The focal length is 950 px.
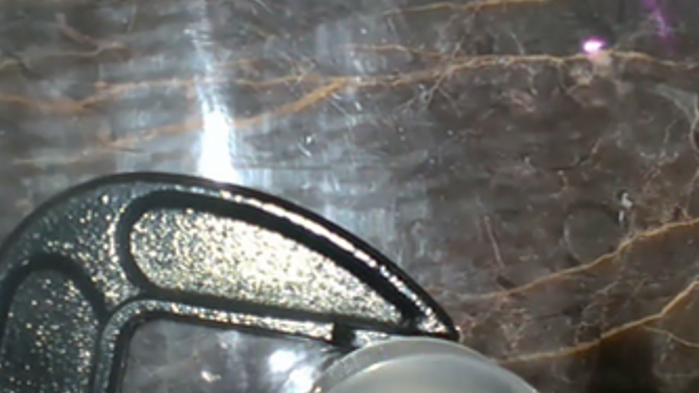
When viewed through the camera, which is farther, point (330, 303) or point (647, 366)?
point (647, 366)

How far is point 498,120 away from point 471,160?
0.01 meters

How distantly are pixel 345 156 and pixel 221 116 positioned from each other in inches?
1.58

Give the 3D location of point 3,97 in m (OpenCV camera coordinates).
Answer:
(-0.106, -0.031, 0.285)

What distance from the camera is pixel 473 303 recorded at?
0.968 feet

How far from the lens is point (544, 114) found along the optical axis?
0.30 metres

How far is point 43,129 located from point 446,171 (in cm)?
12.5

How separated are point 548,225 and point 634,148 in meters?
0.04

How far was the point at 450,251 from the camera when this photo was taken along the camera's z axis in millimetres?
296

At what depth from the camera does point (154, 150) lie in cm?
28.9

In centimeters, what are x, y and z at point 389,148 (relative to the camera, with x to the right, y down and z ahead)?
(1.2, -1.5, 29.8)

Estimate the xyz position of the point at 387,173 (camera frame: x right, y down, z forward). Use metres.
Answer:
(0.012, -0.007, 0.297)

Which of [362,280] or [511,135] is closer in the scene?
[362,280]

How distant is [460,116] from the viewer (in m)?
0.30

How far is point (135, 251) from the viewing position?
0.27 meters

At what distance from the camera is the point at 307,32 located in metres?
0.30

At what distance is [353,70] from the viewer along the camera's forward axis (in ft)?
0.98

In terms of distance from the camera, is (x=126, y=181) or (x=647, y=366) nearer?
(x=126, y=181)

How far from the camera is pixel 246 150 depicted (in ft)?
0.96

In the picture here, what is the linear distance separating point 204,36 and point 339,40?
42 millimetres

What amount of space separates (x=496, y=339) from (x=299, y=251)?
0.224 feet
